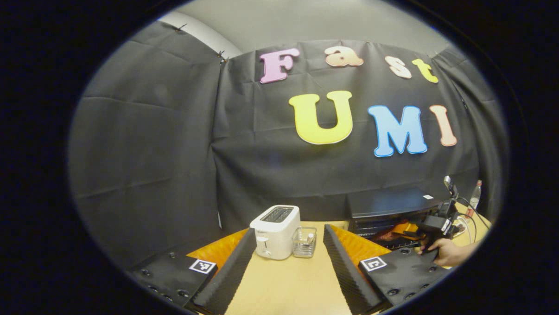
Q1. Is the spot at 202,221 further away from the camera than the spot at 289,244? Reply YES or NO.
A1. YES

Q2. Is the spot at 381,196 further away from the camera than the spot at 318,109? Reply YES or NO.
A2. NO

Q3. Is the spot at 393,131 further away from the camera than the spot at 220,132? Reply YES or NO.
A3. NO

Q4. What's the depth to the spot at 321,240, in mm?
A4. 522 mm

